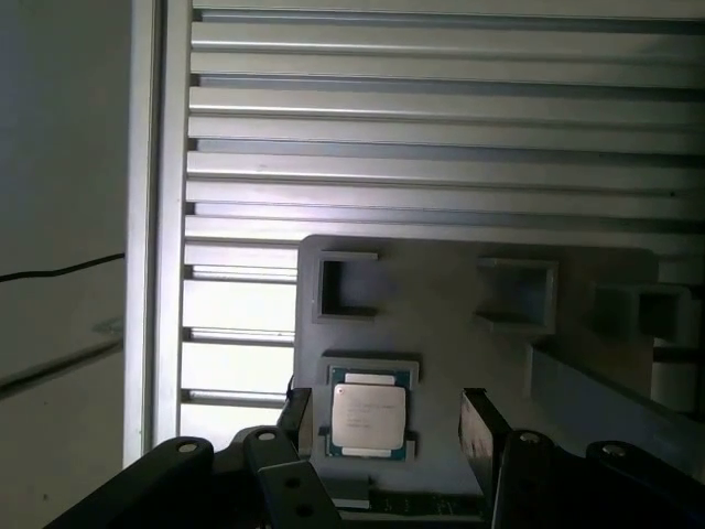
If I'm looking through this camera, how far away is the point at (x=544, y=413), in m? Looks like 0.264 m.
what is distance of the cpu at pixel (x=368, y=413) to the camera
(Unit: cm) I'd estimate 25.2 cm.
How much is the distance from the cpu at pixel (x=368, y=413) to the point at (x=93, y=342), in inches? About 44.5 in apart.
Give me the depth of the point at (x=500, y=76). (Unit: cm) Somewhere near 26.4 cm.
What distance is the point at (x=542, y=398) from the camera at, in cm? 24.4 cm or so.
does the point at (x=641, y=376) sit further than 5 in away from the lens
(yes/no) Yes
